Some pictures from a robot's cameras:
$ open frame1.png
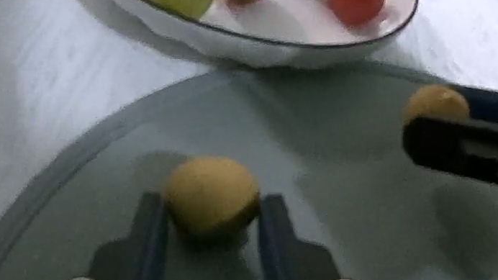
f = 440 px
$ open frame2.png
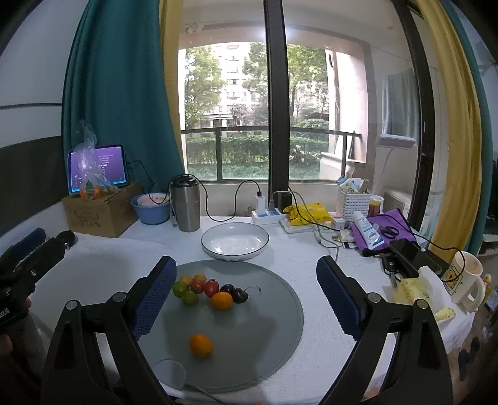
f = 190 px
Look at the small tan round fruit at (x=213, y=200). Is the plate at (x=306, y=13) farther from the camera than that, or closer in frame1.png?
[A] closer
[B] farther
[B] farther
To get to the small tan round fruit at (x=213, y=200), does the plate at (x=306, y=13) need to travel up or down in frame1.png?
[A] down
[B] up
[A] down
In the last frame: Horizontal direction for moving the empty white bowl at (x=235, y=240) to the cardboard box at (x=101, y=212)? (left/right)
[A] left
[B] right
[A] left
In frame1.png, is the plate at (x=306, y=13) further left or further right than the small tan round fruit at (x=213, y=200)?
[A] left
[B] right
[B] right
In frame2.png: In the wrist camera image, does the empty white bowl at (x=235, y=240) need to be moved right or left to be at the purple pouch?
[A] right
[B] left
[A] right
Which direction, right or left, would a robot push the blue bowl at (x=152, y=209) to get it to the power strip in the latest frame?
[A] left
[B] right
[B] right
